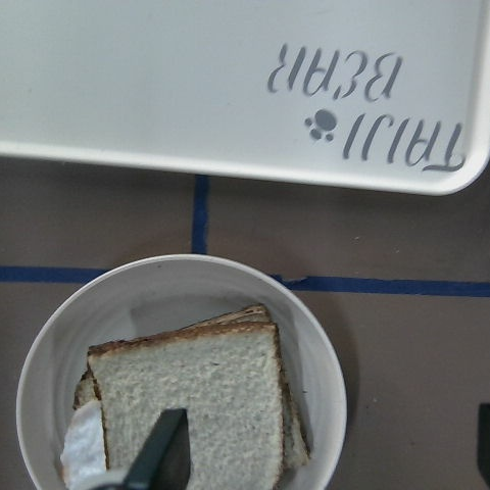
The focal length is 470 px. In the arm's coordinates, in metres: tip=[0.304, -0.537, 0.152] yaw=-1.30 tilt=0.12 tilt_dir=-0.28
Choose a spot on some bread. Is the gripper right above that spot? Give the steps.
Bread: pixel (218, 372)
Where the gripper would land: (301, 335)
Gap right in the image ≈ -0.051 m
Gap up in the image ≈ -0.019 m
Image right, in the arm's axes = (cos(yaw), sin(yaw)) = (cos(-1.30), sin(-1.30)) = (0.267, -0.964)
Image up, in the arm's axes = (-sin(yaw), cos(yaw)) = (0.964, 0.267)
Move = gap right × image right + gap up × image up = -0.051 × (0.267, -0.964) + (-0.019) × (0.964, 0.267) = (-0.032, 0.044) m
Target = tip + move = (0.304, -0.537) + (-0.032, 0.044) = (0.272, -0.493) m
Length of the move = √((-0.032)² + 0.044²) = 0.054 m
Lined up (within 0.02 m)? 0.054 ≥ 0.02, so no
